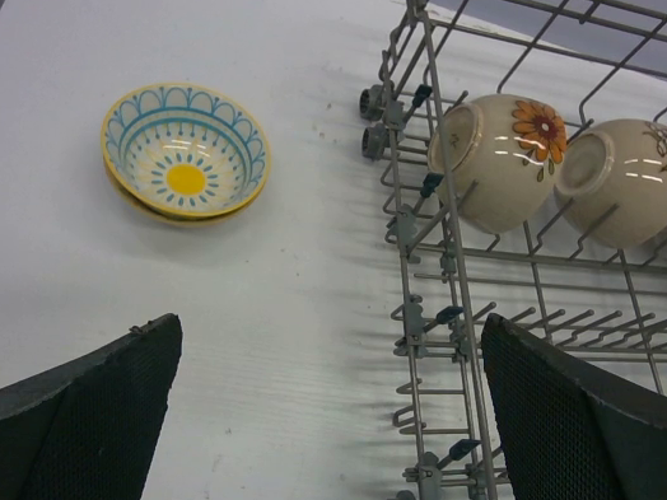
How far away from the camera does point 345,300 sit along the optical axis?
1.400ft

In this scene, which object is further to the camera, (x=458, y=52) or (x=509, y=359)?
(x=458, y=52)

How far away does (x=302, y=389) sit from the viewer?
1.271 ft

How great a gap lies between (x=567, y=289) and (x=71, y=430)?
0.482 meters

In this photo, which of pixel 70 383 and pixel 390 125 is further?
pixel 390 125

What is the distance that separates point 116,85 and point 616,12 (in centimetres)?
59.6

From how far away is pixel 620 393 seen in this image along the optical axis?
87 mm

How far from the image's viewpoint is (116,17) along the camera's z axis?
487mm

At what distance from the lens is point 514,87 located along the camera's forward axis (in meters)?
0.586

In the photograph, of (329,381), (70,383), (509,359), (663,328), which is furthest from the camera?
(663,328)

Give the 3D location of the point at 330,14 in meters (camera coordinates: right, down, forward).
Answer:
(-0.003, -0.263, 0.562)

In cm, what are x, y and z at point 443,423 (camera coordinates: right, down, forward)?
(9.2, 14.4, 40.4)

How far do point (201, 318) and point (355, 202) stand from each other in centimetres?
17.7

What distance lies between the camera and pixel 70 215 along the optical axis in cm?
39.9

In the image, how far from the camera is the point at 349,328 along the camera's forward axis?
0.418 meters

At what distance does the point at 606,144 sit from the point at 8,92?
0.503m

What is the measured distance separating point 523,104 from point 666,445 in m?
0.348

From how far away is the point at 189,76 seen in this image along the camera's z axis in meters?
0.480

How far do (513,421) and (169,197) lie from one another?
34.2 cm

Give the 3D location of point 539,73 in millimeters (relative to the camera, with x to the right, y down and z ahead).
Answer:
(255, -219, 609)

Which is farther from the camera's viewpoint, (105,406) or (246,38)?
(246,38)

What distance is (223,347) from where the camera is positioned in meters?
0.386

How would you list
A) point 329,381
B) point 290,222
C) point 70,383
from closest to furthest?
point 70,383, point 329,381, point 290,222
